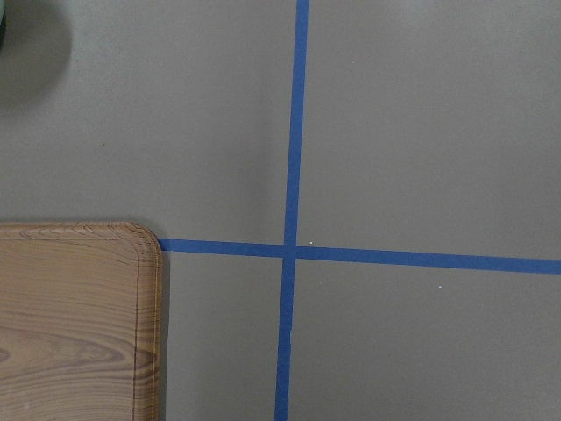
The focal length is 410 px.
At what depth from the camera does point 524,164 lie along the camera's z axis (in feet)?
0.997

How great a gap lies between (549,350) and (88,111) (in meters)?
0.409

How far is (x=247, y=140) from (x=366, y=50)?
12.0cm

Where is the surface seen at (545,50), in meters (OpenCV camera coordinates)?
(0.202, -0.124, 0.309)

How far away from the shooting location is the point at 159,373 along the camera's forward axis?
0.323 metres

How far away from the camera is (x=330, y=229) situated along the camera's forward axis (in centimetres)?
31.8

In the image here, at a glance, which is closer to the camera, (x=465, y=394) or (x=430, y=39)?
(x=465, y=394)

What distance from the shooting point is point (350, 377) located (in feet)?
1.004

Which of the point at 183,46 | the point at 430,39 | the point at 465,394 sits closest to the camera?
the point at 465,394

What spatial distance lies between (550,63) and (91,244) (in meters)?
0.383

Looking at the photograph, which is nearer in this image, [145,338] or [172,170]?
[145,338]

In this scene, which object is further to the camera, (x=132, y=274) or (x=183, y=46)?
(x=183, y=46)

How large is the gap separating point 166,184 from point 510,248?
272 millimetres

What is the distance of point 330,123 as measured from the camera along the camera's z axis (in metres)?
0.326

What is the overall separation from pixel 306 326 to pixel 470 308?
122 millimetres

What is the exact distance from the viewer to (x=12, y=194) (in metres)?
0.356

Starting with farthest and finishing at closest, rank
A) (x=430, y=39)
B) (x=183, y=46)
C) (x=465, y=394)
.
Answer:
(x=183, y=46)
(x=430, y=39)
(x=465, y=394)

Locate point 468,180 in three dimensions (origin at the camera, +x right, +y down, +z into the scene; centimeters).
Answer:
(14.2, -2.5, 30.8)

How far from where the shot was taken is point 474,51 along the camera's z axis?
0.317 m

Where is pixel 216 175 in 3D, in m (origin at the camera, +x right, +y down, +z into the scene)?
(-0.052, -0.030, 0.334)

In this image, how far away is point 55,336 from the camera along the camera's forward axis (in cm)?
32.1

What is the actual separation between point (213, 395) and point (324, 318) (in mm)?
105

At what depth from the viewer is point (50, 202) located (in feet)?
1.150
